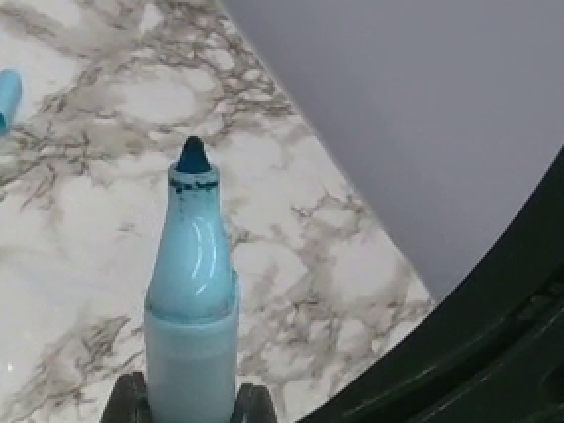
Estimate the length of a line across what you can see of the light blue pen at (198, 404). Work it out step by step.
Actual span ~ 1.3 cm
Edge pixels: (151, 404), (234, 404)
Apparent span = 234 - 151 = 83 px
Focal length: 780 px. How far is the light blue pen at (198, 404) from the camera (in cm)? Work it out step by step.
Distance = focal length * actual span / apparent span = 780 * 1.3 / 83 = 12.2 cm
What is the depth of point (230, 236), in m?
0.59
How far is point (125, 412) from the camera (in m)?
0.12
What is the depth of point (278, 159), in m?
0.66
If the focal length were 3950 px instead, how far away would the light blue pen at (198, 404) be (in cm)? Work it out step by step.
Distance = focal length * actual span / apparent span = 3950 * 1.3 / 83 = 61.9 cm
